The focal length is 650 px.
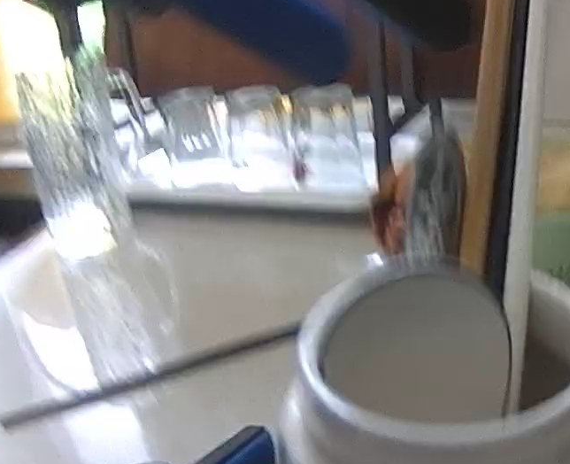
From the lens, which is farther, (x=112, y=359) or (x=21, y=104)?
(x=21, y=104)

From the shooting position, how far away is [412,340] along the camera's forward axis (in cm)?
14.1

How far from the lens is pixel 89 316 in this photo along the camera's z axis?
1.459 feet

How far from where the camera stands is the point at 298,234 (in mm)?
515

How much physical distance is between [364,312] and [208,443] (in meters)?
0.20

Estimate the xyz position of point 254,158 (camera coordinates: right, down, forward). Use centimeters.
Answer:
(-2.9, -6.7, 60.1)

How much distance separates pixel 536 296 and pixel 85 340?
330 millimetres

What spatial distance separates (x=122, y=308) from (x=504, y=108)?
0.34m

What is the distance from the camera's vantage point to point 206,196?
0.57 meters

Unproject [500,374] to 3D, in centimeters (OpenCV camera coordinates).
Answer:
(4.8, 3.2, 14.1)

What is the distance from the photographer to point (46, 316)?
456mm

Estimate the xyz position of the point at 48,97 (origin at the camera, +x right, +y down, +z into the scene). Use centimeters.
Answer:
(-19.8, -10.8, 50.7)

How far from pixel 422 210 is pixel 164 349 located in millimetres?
261

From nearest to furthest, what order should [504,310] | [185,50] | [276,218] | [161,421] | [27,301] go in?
[504,310] → [161,421] → [27,301] → [276,218] → [185,50]

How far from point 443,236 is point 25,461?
0.26 meters

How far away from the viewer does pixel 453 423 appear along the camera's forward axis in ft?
0.47

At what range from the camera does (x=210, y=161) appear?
0.64 meters

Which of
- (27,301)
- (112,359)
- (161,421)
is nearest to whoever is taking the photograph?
(161,421)

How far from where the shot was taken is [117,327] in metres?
0.42

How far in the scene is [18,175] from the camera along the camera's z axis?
2.712 ft

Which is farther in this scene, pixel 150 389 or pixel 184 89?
pixel 184 89

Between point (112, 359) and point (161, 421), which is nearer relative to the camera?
point (161, 421)

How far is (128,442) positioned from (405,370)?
8.71 inches
